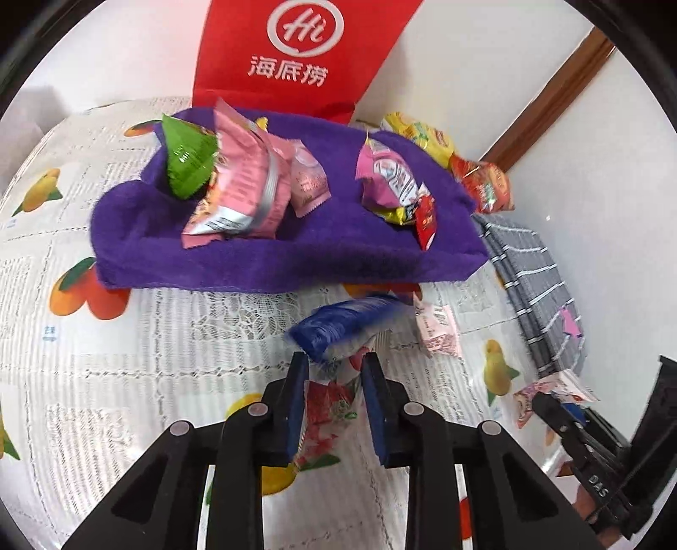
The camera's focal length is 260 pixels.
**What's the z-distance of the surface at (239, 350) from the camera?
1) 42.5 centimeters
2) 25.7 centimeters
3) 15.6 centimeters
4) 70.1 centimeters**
3

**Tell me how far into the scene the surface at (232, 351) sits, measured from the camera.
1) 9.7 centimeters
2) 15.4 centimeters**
2

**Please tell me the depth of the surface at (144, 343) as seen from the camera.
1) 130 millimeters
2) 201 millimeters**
1

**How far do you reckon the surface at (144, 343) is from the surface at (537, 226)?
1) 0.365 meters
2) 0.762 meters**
2

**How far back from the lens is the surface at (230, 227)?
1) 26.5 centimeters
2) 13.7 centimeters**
2

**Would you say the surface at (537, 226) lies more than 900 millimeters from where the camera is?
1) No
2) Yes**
1

